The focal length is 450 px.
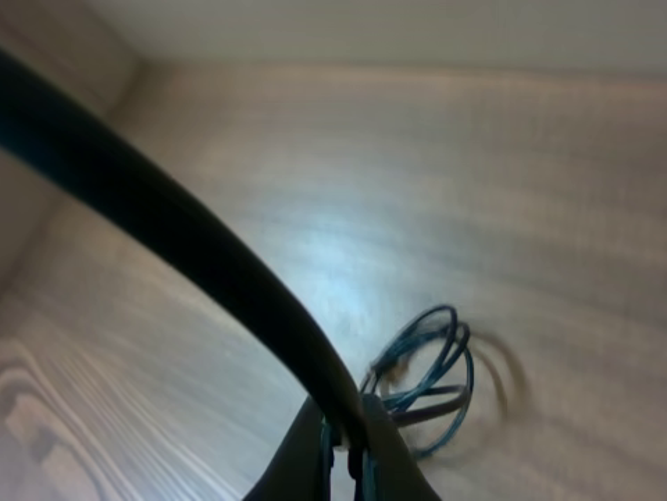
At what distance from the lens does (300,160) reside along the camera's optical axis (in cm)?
58.8

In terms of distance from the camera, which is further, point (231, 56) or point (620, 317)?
point (231, 56)

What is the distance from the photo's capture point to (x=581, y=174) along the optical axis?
413mm

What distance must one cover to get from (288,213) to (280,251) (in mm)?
50

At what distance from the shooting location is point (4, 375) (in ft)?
2.325

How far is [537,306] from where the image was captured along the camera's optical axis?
38.8 cm

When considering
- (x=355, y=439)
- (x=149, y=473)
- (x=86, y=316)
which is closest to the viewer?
(x=355, y=439)

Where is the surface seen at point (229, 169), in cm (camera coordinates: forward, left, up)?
(64.7, 14.7, 11.6)

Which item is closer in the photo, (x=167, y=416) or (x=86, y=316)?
(x=167, y=416)

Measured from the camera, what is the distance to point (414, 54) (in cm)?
54.7

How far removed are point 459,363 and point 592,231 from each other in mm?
166

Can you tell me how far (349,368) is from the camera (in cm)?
44.8

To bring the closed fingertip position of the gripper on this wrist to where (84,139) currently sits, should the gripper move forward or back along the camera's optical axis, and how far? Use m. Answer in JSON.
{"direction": "back", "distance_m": 0.048}

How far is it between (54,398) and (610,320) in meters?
0.687

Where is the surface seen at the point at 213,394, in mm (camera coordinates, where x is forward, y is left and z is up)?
(513, 135, -163)

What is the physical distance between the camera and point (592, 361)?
1.161ft

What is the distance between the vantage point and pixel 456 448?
37.6cm

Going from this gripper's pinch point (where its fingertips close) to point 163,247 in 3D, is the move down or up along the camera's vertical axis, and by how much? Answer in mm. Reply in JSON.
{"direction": "up", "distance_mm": 35}

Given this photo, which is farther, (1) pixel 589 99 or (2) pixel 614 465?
(1) pixel 589 99

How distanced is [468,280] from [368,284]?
0.104m

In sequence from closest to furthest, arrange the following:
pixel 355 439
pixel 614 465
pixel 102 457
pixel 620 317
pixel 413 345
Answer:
pixel 355 439
pixel 614 465
pixel 620 317
pixel 413 345
pixel 102 457

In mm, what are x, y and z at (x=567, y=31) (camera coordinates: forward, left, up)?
(418, -223, 208)

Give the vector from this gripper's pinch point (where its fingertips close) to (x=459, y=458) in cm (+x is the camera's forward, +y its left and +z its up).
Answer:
(27.7, -10.3, -13.9)

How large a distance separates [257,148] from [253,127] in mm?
43

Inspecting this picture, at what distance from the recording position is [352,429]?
8.0cm

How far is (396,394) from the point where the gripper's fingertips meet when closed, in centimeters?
33.9

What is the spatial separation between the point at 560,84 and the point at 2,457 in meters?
0.859
